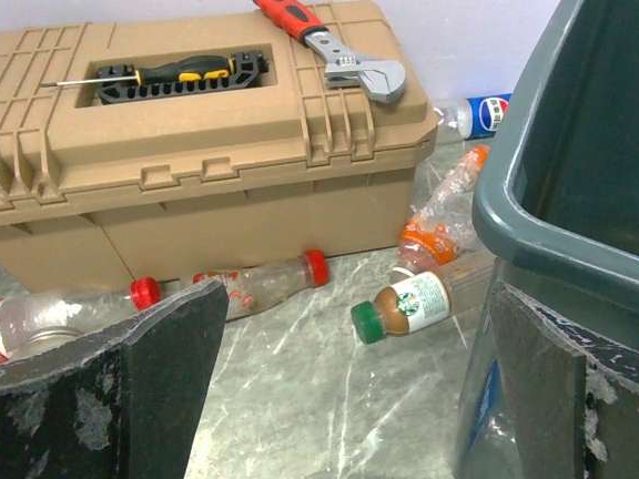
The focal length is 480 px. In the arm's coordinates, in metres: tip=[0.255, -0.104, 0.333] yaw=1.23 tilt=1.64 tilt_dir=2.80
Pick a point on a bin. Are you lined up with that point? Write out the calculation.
Bin: at (617, 264)
Where the gripper would land, going straight down: below the image
Gap right in the image ~ 0.072 m
Gap up in the image ~ -0.005 m (measured parallel to the ground, though from here the point appears above the landing spot)
Image right, in the arm's axes = (cos(yaw), sin(yaw)) = (cos(1.23), sin(1.23)) = (0.334, 0.942)
Image up, in the arm's axes = (-sin(yaw), cos(yaw)) = (-0.942, 0.334)
Move = gap right * image right + gap up * image up = 0.072 * (0.334, 0.942) + (-0.005) * (-0.942, 0.334) = (0.029, 0.066) m
Goal = tip + move = (0.255, -0.104) + (0.029, 0.066) = (0.284, -0.038) m
Length of the move = sqrt(0.029**2 + 0.066**2) = 0.072 m
Lined up (within 0.02 m)? 0.072 >= 0.02, so no
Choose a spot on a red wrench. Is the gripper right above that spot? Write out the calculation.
Red wrench: at (323, 42)
Where the gripper would land, going straight down: below the image
Gap right in the image ~ -0.044 m
Gap up in the image ~ 0.344 m
Image right, in the arm's axes = (cos(yaw), sin(yaw)) = (cos(1.23), sin(1.23)) = (0.334, 0.942)
Image up, in the arm's axes = (-sin(yaw), cos(yaw)) = (-0.942, 0.334)
Move = gap right * image right + gap up * image up = -0.044 * (0.334, 0.942) + 0.344 * (-0.942, 0.334) = (-0.339, 0.073) m
Goal = tip + move = (0.255, -0.104) + (-0.339, 0.073) = (-0.084, -0.031) m
Length of the move = sqrt((-0.339)**2 + 0.073**2) = 0.347 m
Lined up (within 0.02 m)? 0.347 >= 0.02, so no
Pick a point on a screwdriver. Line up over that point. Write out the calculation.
Screwdriver: at (162, 72)
Where the gripper would land, going straight down: below the image
Gap right in the image ~ -0.184 m
Gap up in the image ~ 0.304 m
Image right, in the arm's axes = (cos(yaw), sin(yaw)) = (cos(1.23), sin(1.23)) = (0.334, 0.942)
Image up, in the arm's axes = (-sin(yaw), cos(yaw)) = (-0.942, 0.334)
Move = gap right * image right + gap up * image up = -0.184 * (0.334, 0.942) + 0.304 * (-0.942, 0.334) = (-0.348, -0.072) m
Goal = tip + move = (0.255, -0.104) + (-0.348, -0.072) = (-0.093, -0.176) m
Length of the move = sqrt((-0.348)**2 + (-0.072)**2) = 0.355 m
Lined up before moving (within 0.02 m)? 0.355 >= 0.02, so no
